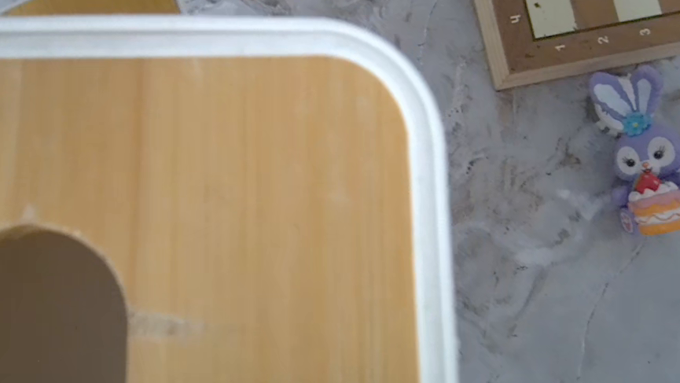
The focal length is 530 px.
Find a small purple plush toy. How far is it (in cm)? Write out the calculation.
Position in the image: (661, 196)
Edges: (618, 76), (674, 231)
Size in pixels = √((674 - 618)² + (231 - 76)²) = 165 px
True size ≈ 9.0 cm
Distance = focal length · true size / size in pixels = 530 · 9.0 / 165 = 28.9 cm
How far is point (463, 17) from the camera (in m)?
0.343
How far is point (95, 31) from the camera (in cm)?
8.7
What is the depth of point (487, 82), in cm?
33.6
